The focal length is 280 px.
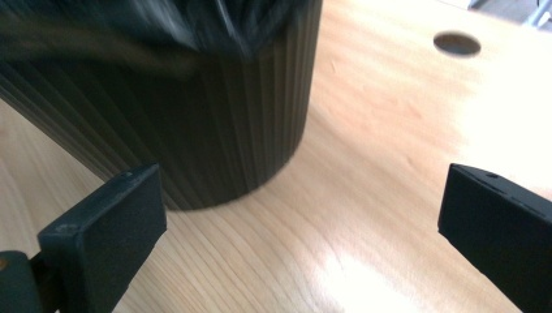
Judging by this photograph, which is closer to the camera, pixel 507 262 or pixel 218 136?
pixel 507 262

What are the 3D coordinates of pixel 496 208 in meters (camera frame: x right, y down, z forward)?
(0.056, 0.013, 0.071)

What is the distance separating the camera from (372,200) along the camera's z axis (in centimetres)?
21.1

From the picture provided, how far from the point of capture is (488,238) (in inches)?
2.92

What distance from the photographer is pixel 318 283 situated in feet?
0.585

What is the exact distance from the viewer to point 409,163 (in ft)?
0.751

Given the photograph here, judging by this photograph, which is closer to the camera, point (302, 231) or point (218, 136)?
point (218, 136)

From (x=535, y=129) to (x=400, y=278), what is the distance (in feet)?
0.620

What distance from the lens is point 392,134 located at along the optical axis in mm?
247

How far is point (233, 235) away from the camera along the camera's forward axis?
200mm

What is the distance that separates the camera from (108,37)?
0.314ft

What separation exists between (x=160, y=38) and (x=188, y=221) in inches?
5.58

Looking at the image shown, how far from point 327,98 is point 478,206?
214mm

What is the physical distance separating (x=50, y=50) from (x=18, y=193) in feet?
0.646

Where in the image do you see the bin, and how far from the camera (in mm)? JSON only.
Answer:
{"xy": [195, 124], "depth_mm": 139}

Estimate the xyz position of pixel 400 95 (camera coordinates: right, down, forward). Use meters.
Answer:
(0.122, -0.059, 0.276)

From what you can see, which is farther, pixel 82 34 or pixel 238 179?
pixel 238 179

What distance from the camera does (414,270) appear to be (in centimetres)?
18.1
